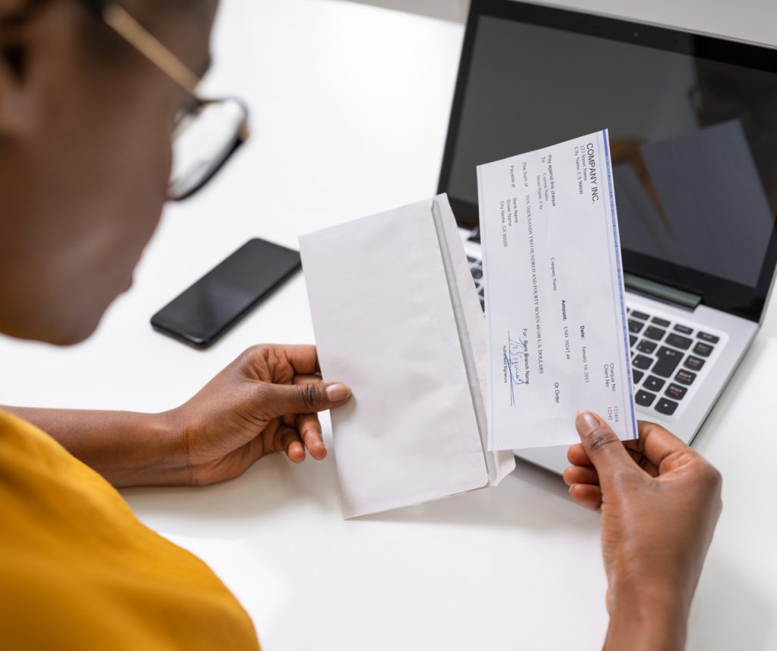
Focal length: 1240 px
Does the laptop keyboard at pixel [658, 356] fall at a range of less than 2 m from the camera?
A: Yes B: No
A
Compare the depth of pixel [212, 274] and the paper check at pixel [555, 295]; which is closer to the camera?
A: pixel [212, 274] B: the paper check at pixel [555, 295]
B
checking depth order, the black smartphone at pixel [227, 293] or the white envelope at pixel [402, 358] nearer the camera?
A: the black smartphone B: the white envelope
B
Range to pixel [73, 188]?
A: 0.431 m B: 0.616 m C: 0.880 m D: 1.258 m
B
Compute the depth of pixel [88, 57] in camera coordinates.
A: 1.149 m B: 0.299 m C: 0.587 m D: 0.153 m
C
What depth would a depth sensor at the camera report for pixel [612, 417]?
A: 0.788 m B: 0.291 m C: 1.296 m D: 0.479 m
A
